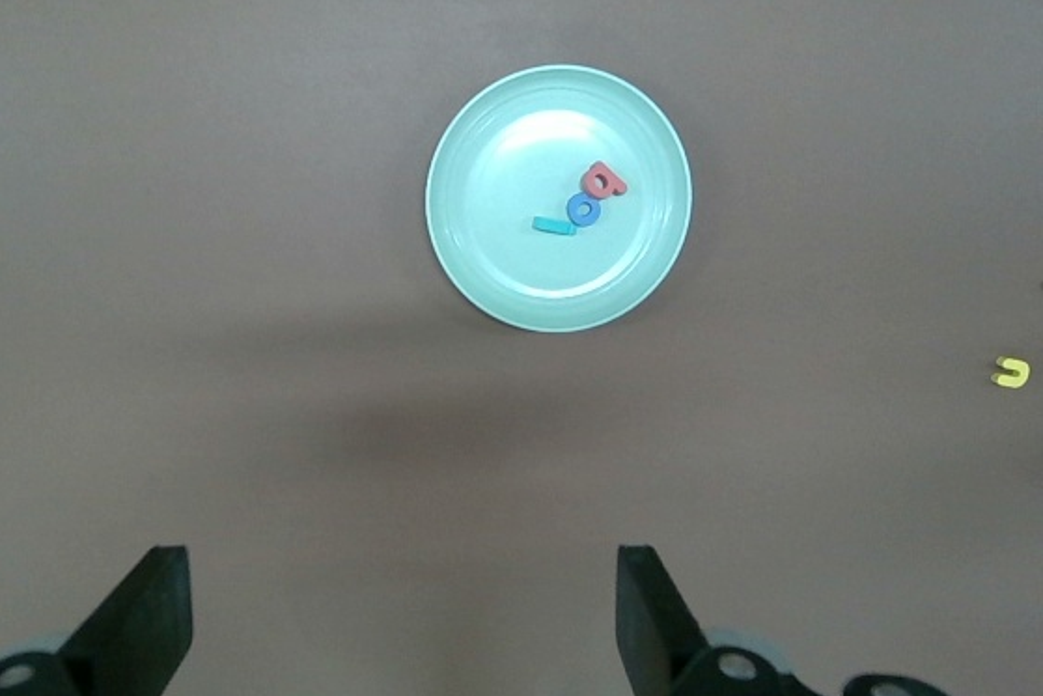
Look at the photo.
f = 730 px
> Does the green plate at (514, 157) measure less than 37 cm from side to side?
yep
